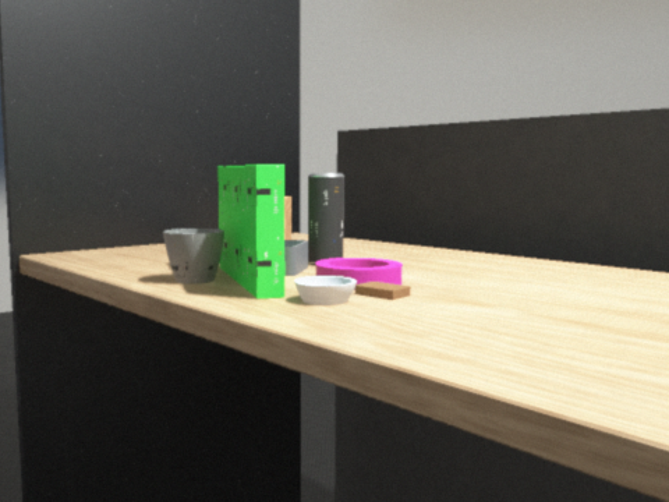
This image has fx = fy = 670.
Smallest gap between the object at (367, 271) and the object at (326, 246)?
8.3 centimetres
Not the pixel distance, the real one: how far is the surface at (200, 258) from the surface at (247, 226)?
8.8 centimetres
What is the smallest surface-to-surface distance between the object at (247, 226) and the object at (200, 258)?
1.1 centimetres
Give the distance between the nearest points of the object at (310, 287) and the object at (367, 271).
4.1 centimetres
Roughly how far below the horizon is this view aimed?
7 degrees
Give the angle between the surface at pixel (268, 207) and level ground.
90 degrees
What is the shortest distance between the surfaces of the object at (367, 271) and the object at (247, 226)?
6.2 centimetres
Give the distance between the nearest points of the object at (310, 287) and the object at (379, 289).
1.9 centimetres
